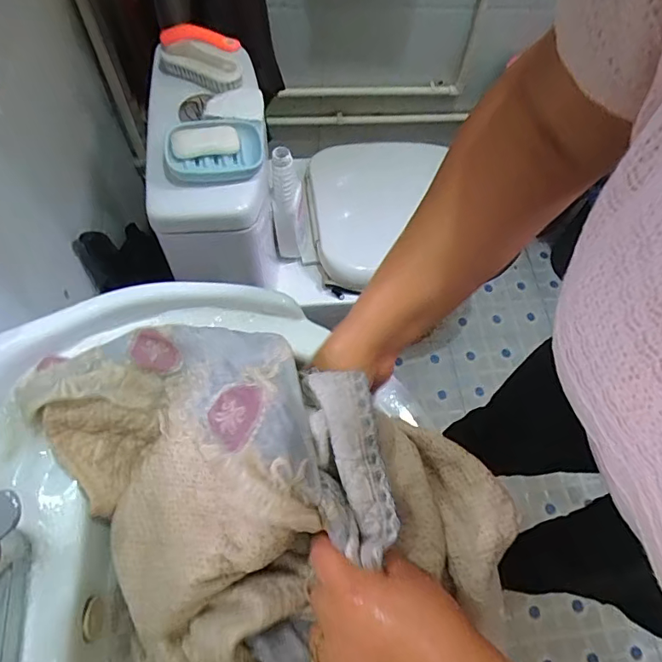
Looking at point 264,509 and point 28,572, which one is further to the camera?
point 28,572

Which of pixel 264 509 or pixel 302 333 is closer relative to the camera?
pixel 264 509

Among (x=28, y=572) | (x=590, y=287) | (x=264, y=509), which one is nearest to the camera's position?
(x=590, y=287)

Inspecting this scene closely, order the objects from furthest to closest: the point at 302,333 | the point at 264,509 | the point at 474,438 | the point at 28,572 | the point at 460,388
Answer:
the point at 460,388 → the point at 474,438 → the point at 302,333 → the point at 28,572 → the point at 264,509

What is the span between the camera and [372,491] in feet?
1.057

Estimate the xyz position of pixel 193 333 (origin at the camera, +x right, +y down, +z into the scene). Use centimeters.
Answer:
(-11.6, 0.2, 41.5)

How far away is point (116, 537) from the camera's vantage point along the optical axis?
382 millimetres

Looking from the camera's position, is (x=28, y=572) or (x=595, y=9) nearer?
(x=595, y=9)

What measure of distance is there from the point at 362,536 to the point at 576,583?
2.754ft

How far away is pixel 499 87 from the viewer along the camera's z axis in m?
0.325

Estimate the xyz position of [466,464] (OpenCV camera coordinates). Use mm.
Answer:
(104, 103, 377)

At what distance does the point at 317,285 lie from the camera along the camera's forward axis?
2.992 feet

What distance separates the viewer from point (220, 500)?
0.345 meters

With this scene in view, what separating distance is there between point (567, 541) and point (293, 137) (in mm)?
1177

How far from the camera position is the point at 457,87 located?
1.297 metres

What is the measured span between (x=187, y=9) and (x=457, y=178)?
1.966 ft

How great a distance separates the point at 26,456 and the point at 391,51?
1.189 m

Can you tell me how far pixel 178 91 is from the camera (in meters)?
0.694

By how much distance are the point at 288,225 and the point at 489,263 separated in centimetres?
53.4

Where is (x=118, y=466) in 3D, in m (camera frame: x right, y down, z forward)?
(-0.186, 0.118, 0.428)

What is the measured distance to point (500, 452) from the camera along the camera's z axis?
79.7 cm

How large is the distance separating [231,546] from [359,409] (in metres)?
0.122

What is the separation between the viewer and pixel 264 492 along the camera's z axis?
304 mm
